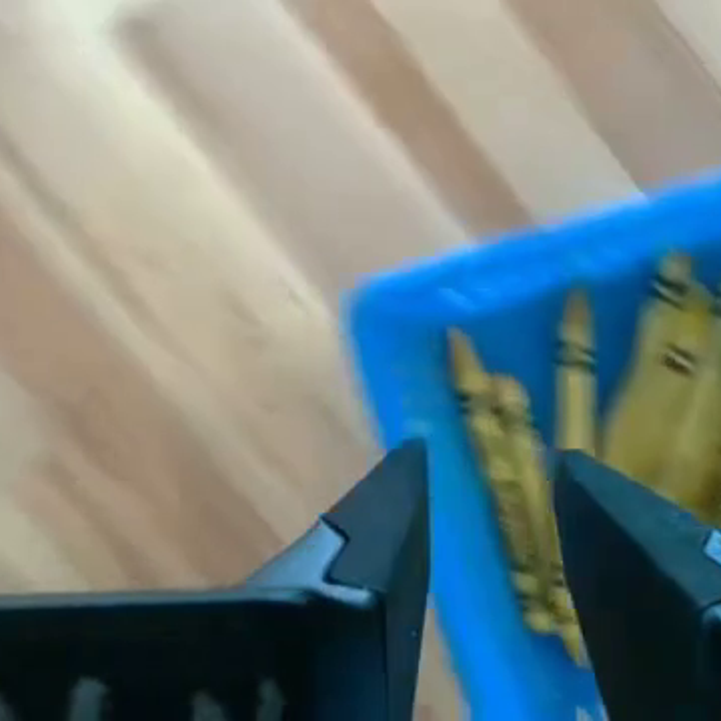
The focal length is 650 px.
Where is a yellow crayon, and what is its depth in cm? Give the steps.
Location: (471, 381)
Edge pixels: (457, 331), (549, 631)
Apparent size = sqrt((549 - 457)^2 + (631 - 331)^2) = 314 px
Physical size: about 8.9 cm
Distance from the camera = focal length * physical size / apparent size = 650 * 8.9 / 314 = 18.4 cm
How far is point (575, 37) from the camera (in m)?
0.17
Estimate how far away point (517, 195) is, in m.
0.18
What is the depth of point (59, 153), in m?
0.18
